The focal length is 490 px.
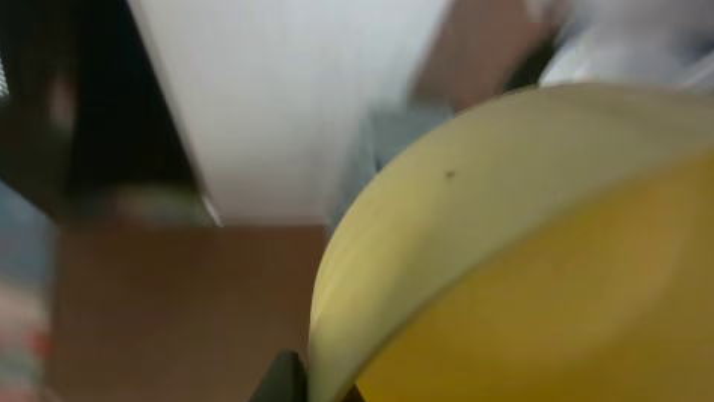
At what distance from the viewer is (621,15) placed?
8.54 inches

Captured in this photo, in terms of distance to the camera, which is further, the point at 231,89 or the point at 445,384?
the point at 231,89

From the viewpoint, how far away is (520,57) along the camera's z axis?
0.443 m

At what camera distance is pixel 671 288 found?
0.131m

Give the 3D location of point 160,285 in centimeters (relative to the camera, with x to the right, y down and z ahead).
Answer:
(-50.0, 21.4, 119.8)

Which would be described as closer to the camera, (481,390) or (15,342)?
(481,390)

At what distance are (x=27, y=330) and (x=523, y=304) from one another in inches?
82.84

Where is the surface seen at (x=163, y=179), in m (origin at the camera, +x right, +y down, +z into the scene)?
(-0.425, -0.046, 1.033)

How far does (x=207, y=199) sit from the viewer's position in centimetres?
113.7

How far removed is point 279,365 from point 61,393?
4.196ft

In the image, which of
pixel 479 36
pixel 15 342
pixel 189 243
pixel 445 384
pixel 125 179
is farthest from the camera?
pixel 15 342

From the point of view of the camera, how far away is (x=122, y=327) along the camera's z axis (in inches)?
45.30

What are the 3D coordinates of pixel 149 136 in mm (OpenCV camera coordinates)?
(-382, -119, 864)

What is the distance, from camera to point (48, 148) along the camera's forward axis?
0.878 metres

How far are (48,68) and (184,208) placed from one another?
55.8 centimetres

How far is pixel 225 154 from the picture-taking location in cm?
92.6

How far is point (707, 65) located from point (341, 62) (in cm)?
50.7

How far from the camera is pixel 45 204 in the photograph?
1.105 m

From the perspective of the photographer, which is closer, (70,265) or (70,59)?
(70,59)

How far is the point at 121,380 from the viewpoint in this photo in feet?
3.644

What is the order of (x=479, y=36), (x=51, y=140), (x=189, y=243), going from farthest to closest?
1. (x=189, y=243)
2. (x=51, y=140)
3. (x=479, y=36)

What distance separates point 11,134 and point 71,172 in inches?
6.38

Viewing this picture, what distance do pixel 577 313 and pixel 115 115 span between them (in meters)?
0.831
